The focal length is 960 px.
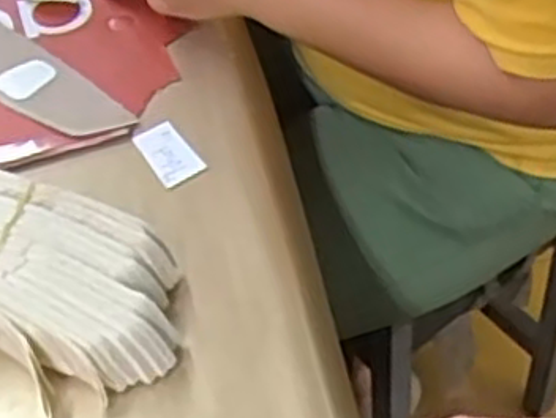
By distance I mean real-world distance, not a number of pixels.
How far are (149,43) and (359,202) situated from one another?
19.3cm

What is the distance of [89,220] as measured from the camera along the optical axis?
1.692 ft

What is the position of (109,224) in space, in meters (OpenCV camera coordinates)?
(-0.090, 0.008, 0.515)

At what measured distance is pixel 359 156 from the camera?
723mm

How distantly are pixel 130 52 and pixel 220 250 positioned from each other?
0.626 feet

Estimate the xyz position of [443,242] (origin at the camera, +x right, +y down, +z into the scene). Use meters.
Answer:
(0.123, 0.024, 0.718)

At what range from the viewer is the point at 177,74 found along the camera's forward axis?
2.137 ft

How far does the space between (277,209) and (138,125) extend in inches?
4.40

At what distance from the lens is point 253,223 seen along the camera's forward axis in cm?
56.8

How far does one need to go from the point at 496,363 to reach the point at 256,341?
793mm

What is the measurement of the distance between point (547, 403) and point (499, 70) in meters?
0.769

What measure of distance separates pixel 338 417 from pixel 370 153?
0.283 metres

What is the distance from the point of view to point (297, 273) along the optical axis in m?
0.542

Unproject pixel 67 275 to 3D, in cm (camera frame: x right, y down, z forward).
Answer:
(-10.7, 3.3, 49.3)

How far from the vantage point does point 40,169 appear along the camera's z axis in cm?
59.8

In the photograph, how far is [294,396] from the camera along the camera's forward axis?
1.593 feet

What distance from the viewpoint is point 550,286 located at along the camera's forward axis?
1093 mm

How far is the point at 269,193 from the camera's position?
58.7cm
